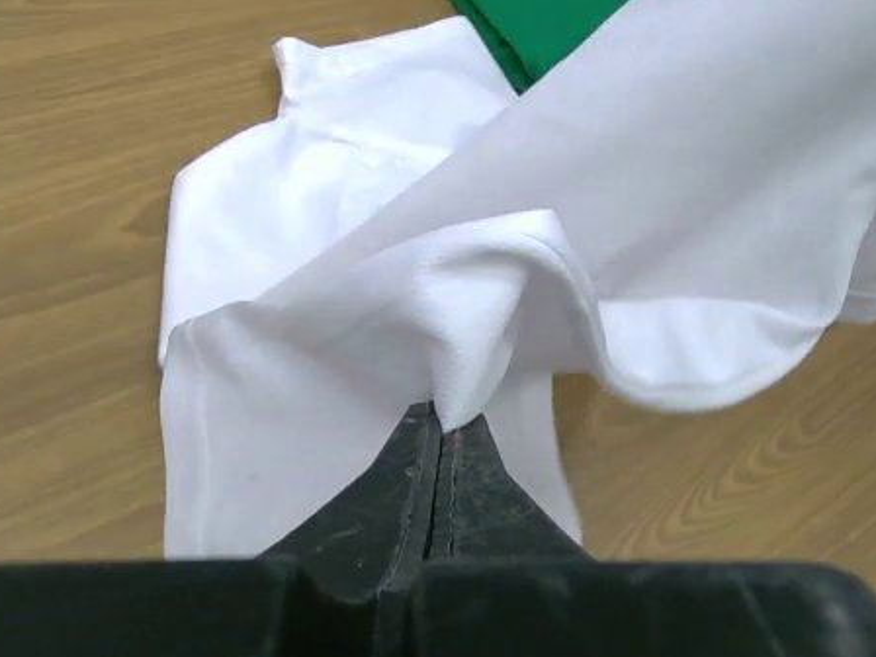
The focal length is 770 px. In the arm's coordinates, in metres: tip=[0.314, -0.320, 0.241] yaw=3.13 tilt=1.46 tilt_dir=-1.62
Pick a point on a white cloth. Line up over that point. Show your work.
White cloth: pixel (867, 51)
Where the gripper would land: (448, 420)
Error right in the image ≈ 0.082 m
Error up in the image ≈ 0.078 m
Image right, in the arm's axes = (cos(yaw), sin(yaw)) = (cos(3.13), sin(3.13)) = (-1.000, 0.012)
Image up, in the arm's axes = (-sin(yaw), cos(yaw)) = (-0.012, -1.000)
Move = error right × image right + error up × image up = 0.082 × (-1.000, 0.012) + 0.078 × (-0.012, -1.000) = (-0.083, -0.077) m
New position = tip + move = (0.314, -0.320) + (-0.083, -0.077) = (0.231, -0.397) m
Distance to move = √((-0.083)² + (-0.077)²) = 0.113 m
Already lined up (within 0.02 m)? 0.113 ≥ 0.02, so no
